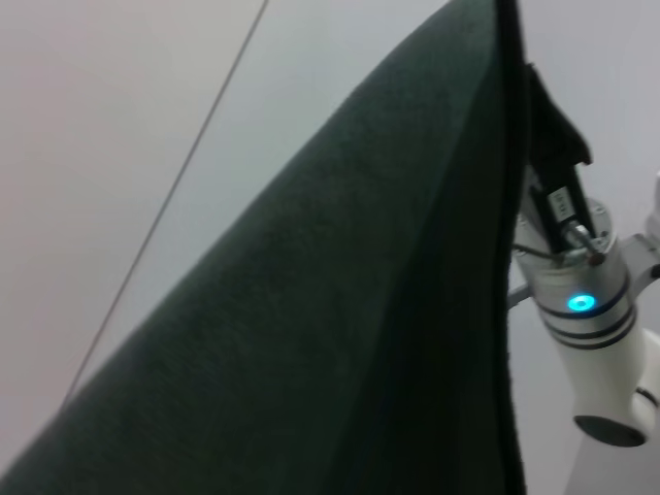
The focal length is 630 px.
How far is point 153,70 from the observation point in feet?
1.89

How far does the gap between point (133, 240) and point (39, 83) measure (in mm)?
158

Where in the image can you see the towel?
(340, 309)

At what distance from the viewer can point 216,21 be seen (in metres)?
0.61

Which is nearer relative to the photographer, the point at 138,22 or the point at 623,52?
the point at 138,22

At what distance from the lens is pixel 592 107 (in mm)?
852

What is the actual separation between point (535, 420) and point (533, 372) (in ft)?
0.18

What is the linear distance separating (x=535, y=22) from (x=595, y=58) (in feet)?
0.32

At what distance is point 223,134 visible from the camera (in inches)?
25.57

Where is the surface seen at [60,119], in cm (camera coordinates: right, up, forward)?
(-21.8, 10.9, 52.8)

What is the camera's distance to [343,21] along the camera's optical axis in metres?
0.74

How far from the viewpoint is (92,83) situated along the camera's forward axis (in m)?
0.54

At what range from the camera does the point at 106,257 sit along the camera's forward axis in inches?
22.68

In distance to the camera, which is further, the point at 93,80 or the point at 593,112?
the point at 593,112

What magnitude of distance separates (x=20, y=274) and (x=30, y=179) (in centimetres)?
7.9

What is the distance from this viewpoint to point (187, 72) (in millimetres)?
601

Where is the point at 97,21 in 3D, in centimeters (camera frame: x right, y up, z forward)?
(-19.0, 19.3, 53.4)
